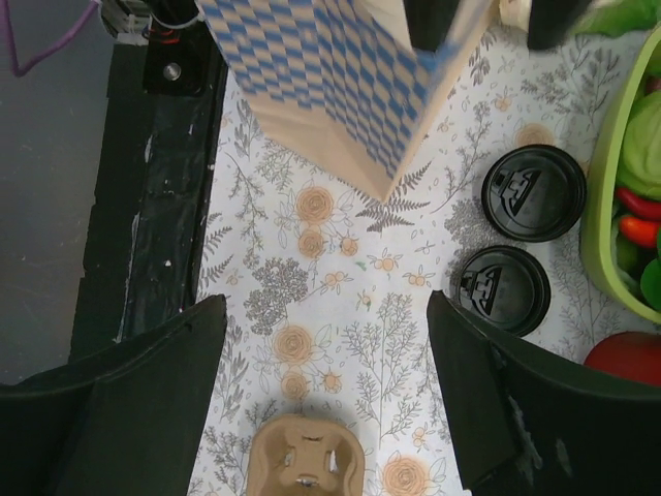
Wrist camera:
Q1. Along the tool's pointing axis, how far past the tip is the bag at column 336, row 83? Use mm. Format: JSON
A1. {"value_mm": 189}

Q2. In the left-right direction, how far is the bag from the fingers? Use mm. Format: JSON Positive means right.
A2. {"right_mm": 4}

